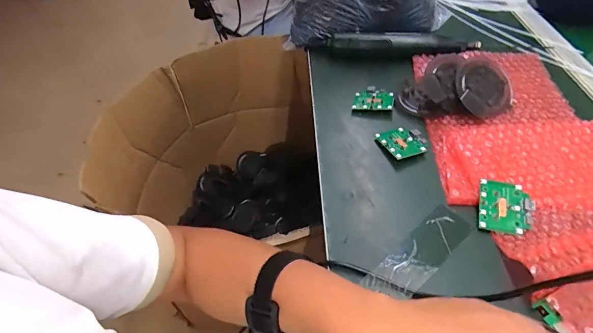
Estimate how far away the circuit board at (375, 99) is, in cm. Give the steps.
Opposite edges: (353, 98), (394, 98)
Physical size ≈ 6.2 cm
Size in pixels = 394 - 353 = 41 px
Focal length ≈ 360 px
Depth = focal length · physical size / size in pixels = 360 · 6.2 / 41 = 54.4 cm
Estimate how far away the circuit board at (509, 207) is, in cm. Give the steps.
Opposite edges: (478, 206), (534, 206)
Physical size ≈ 6.2 cm
Size in pixels = 534 - 478 = 56 px
Depth = focal length · physical size / size in pixels = 360 · 6.2 / 56 = 39.9 cm
